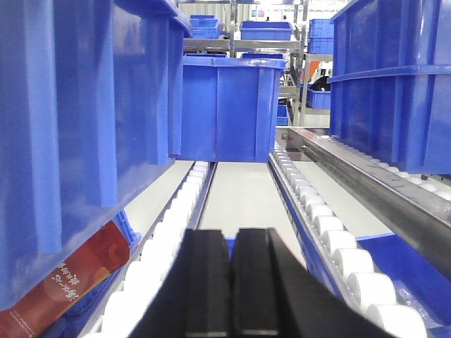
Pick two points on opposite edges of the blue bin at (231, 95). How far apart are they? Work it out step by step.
Physical size ≈ 17.1 cm
Edges: (228, 160), (234, 58)
Apparent size = √((234 − 228)² + (160 − 58)²) = 102 px
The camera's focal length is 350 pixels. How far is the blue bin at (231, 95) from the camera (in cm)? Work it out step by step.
Distance from the camera = focal length × physical size ÷ apparent size = 350 × 17.1 ÷ 102 = 58.7 cm
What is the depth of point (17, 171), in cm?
16.7
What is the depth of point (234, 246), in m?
0.100
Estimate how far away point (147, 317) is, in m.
0.073
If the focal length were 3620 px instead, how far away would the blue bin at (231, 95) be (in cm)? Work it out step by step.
Distance from the camera = focal length × physical size ÷ apparent size = 3620 × 17.1 ÷ 102 = 606.9 cm
